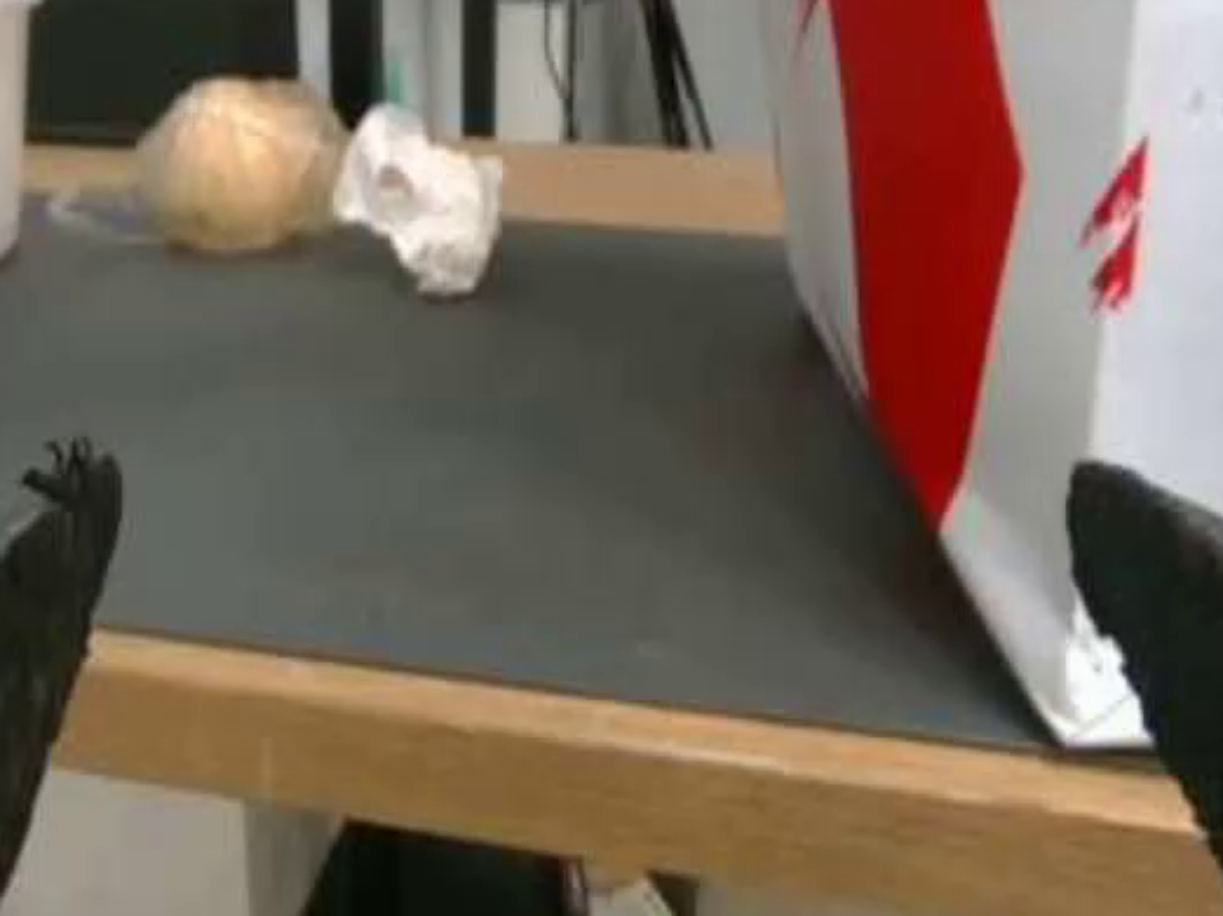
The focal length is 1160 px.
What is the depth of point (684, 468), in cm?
34.4
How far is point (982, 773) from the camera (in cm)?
22.3
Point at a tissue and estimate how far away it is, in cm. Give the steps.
Location: (423, 196)
Endpoints: (344, 160), (494, 248)
Size in pixels = sqrt((494 - 344)^2 + (248 - 160)^2) = 174 px
Physical size ≈ 7.5 cm
Distance from the camera = focal length * physical size / size in pixels = 1160 * 7.5 / 174 = 50.0 cm
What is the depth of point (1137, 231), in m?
0.202
